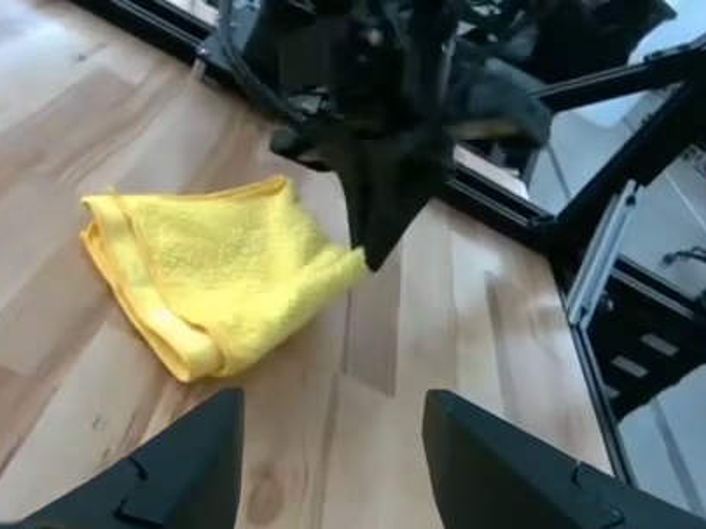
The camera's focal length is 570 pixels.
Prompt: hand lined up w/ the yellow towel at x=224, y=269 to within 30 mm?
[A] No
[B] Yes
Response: [A]

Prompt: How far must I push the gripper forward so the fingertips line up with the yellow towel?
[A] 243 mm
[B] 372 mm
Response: [A]

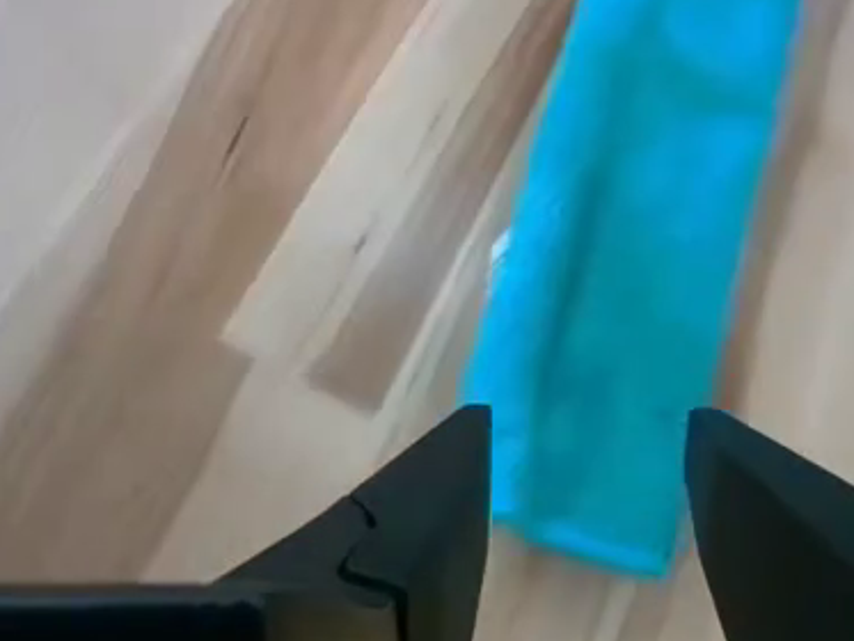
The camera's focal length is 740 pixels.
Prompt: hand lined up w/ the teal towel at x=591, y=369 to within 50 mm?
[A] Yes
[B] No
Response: [A]

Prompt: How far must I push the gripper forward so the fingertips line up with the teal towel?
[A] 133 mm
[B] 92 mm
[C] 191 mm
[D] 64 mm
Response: [B]

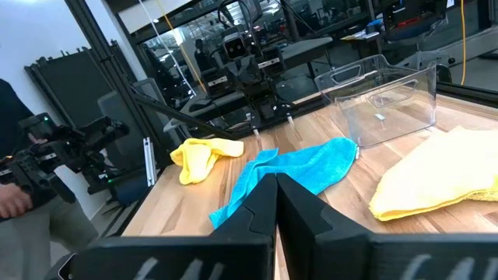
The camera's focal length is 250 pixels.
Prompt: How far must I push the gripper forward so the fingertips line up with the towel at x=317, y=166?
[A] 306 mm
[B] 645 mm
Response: [A]

